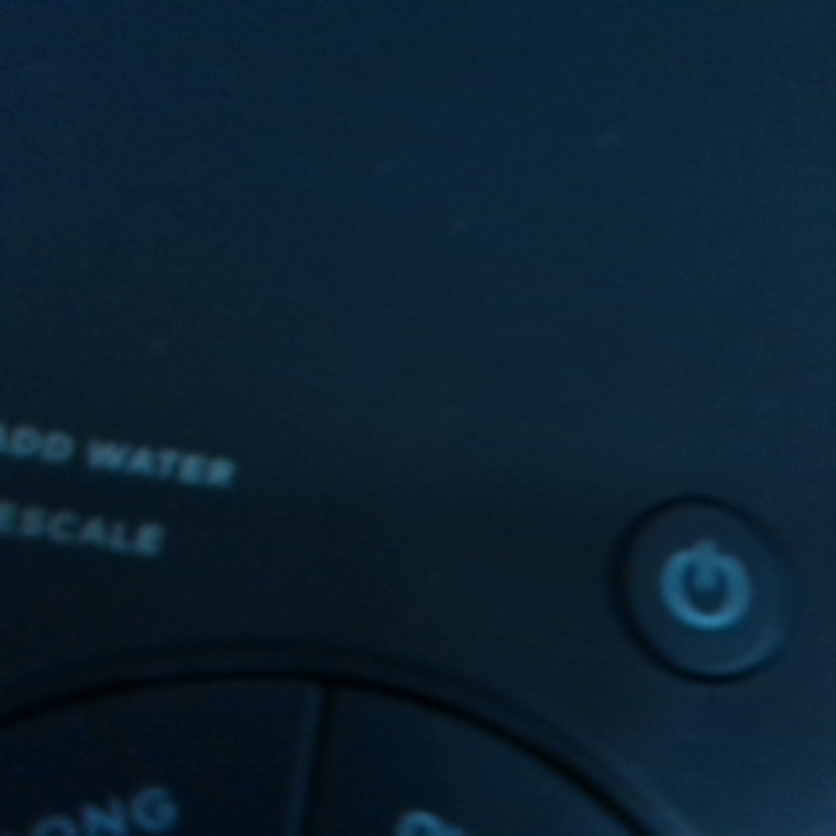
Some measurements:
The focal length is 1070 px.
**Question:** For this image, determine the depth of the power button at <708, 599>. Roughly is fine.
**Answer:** 3 inches.

